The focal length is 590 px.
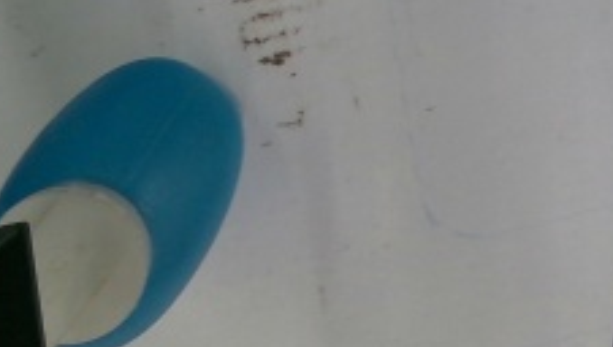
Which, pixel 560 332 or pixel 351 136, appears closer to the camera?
pixel 351 136

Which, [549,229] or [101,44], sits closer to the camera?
[101,44]

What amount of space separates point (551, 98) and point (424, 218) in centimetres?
9.2

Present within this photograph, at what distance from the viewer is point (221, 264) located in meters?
0.312

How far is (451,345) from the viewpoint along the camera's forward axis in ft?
1.095

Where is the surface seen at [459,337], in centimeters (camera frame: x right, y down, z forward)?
(8.6, 9.3, 33.4)

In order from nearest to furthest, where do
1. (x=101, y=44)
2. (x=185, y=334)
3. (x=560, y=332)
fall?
(x=101, y=44) → (x=185, y=334) → (x=560, y=332)

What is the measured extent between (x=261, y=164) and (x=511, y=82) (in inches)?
5.44

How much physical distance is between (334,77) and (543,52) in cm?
11.1

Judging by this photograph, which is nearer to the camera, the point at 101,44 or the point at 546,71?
the point at 101,44

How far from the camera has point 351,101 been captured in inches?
12.24

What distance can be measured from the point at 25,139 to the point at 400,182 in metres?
0.195

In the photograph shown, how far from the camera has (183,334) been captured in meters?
0.314

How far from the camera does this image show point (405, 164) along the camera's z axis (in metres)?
0.318

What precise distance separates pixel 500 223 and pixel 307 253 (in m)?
0.107

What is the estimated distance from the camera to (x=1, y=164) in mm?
292

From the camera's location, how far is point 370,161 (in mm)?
316

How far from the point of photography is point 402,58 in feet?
1.022

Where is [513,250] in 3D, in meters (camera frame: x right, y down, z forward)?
(0.114, 0.043, 0.331)

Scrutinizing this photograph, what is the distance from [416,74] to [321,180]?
7.4 cm

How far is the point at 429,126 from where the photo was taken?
0.317m

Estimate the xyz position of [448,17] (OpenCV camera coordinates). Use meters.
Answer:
(0.072, -0.080, 0.312)

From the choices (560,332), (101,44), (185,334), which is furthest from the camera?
(560,332)
